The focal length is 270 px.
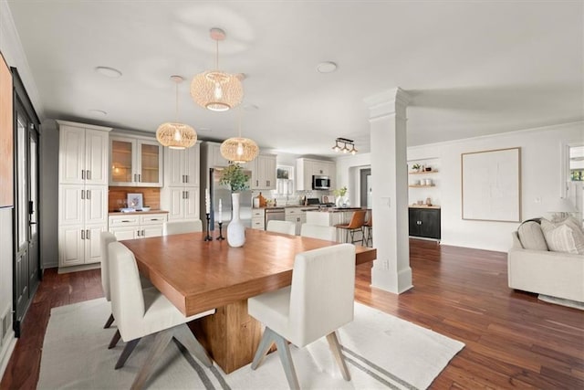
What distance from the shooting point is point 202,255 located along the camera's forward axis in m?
1.96

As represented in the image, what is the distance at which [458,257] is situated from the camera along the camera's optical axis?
5.09m

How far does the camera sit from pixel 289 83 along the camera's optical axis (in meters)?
2.97

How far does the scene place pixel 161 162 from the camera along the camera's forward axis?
514 cm

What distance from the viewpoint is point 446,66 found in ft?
8.51

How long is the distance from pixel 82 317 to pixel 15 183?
4.49ft

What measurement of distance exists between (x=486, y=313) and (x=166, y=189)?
516cm

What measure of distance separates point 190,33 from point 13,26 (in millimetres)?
1222

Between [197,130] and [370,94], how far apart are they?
3.24 metres

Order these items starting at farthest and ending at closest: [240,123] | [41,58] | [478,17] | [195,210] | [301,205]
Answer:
[301,205], [195,210], [240,123], [41,58], [478,17]

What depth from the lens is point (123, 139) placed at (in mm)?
4742

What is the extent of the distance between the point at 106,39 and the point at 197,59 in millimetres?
678

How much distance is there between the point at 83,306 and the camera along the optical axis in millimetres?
2898

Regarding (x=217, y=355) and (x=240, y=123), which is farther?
(x=240, y=123)

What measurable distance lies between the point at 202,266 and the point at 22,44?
7.65 feet

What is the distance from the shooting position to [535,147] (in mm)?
5070

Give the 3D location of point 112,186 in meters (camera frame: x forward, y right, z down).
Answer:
(4.86, -3.21, -0.15)

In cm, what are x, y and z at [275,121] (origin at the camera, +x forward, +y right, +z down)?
(454, -28, -122)

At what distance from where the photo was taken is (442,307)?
2854 mm

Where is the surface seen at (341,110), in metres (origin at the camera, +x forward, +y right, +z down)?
(3.92, 0.72, -1.22)

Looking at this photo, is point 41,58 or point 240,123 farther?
point 240,123

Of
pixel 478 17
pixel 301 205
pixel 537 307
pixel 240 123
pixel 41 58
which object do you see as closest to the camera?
pixel 478 17

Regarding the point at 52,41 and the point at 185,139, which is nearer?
the point at 52,41
